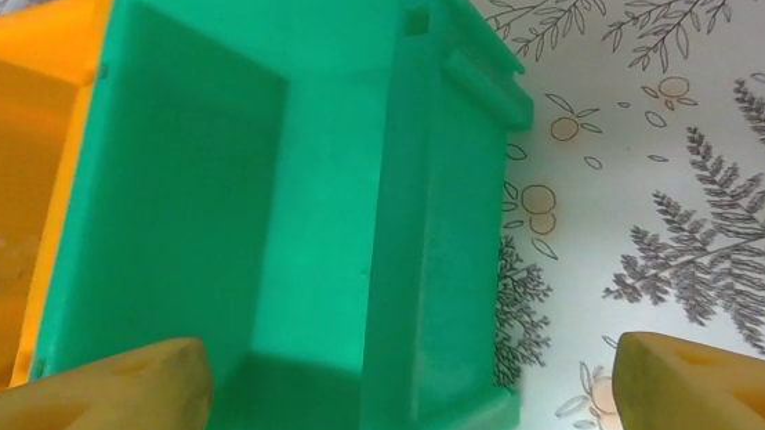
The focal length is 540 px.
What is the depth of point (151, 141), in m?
0.175
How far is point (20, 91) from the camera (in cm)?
24.7
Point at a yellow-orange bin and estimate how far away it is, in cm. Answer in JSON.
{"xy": [29, 61], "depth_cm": 23.9}
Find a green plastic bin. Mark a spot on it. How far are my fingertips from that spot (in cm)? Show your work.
Where the fingertips would meet: pixel (412, 360), depth ~ 9.3 cm
Green plastic bin: pixel (308, 103), depth ~ 22.6 cm
Forward = object depth - fingertip depth = 22.6 - 9.3 = 13.3 cm
Right of the fingertips ~ -4.2 cm
Down from the fingertips ~ -5.7 cm
Total distance = sqrt(forward**2 + right**2 + down**2) = sqrt(13.3**2 + (-4.2)**2 + (-5.7)**2) = 15.1 cm
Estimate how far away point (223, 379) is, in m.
0.198
